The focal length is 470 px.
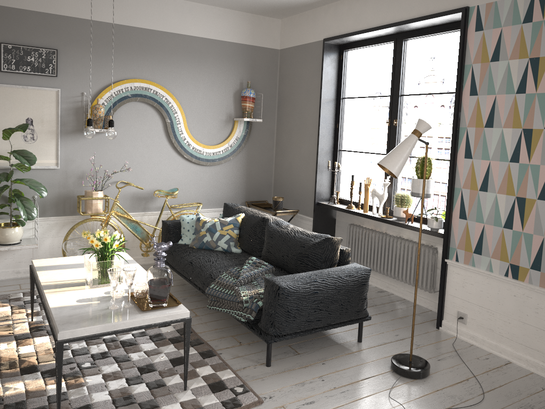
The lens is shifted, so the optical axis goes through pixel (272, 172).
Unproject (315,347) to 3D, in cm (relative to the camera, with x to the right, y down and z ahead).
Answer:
(32, 130, 349)

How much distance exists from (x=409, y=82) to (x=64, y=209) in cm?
4286

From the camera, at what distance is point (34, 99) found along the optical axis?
15.1 feet

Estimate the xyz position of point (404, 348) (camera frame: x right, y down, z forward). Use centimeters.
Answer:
(99, 132, 355)

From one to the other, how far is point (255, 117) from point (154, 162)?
4.63 ft

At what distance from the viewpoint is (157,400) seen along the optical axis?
8.81 ft

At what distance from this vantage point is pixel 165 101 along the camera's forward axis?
17.4ft

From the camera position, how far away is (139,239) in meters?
5.12

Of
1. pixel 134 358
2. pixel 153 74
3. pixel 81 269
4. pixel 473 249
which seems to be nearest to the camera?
pixel 134 358

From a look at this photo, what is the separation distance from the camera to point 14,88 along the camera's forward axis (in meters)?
4.51

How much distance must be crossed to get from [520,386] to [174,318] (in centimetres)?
228

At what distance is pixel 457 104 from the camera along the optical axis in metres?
3.77

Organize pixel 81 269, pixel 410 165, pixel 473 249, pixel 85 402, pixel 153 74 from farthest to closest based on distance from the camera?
pixel 410 165 > pixel 153 74 > pixel 473 249 > pixel 81 269 > pixel 85 402

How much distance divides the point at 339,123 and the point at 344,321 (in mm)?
2529

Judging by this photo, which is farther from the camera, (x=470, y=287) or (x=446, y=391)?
(x=470, y=287)

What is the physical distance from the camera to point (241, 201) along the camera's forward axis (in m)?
5.98

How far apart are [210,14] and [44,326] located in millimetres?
3718

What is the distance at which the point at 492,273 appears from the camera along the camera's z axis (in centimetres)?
353

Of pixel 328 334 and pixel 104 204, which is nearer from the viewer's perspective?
pixel 328 334

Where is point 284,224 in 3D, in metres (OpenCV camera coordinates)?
(0.11, 0.46, 4.19)

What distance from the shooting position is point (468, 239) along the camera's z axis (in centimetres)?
373

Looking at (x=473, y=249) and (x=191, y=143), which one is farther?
(x=191, y=143)

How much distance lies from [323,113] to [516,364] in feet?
9.98
